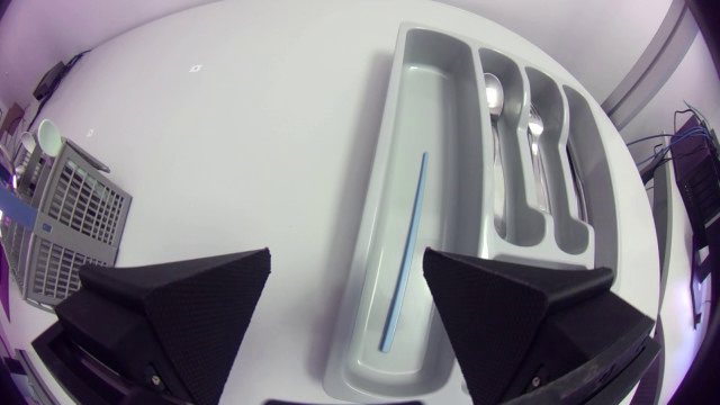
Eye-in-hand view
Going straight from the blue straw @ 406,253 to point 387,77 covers 0.203 m.
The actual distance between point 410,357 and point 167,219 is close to 0.249 m.
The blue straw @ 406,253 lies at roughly 0.193 m from the camera.
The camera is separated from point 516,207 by 0.204 m.
